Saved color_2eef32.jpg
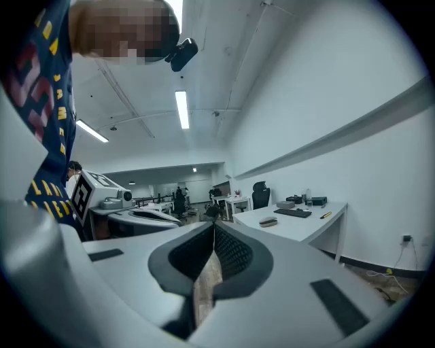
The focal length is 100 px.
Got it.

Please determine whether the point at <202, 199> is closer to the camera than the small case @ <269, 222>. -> nope
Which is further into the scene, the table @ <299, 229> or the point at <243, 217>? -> the point at <243, 217>
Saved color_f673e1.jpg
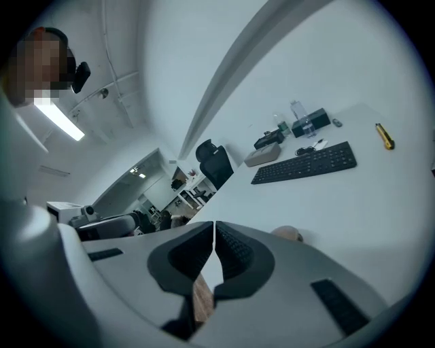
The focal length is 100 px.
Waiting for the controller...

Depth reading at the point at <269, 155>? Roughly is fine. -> 2 ft
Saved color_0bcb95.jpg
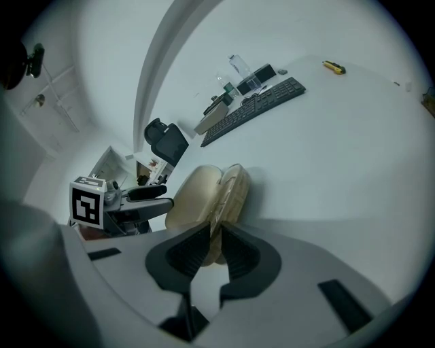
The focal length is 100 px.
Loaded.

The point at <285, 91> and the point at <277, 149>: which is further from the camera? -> the point at <285, 91>
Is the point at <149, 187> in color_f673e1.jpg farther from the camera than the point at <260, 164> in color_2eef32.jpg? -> yep
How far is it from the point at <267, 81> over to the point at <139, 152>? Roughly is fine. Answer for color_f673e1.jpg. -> 10 ft
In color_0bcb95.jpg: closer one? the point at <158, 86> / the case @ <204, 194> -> the case @ <204, 194>
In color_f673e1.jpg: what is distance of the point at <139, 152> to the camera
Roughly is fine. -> 8 ft
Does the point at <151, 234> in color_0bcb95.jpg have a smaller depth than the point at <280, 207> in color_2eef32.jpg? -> yep
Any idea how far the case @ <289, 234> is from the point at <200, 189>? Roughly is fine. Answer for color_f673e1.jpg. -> 10 ft
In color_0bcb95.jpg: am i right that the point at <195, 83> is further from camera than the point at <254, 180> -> yep
